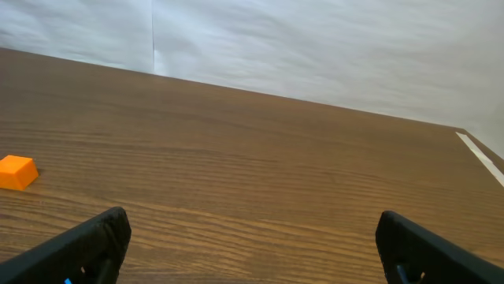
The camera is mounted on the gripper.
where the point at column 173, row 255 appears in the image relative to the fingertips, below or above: below
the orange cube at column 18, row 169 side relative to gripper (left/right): left
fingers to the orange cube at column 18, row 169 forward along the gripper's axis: 0.13 meters
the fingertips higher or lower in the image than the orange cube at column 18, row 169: lower
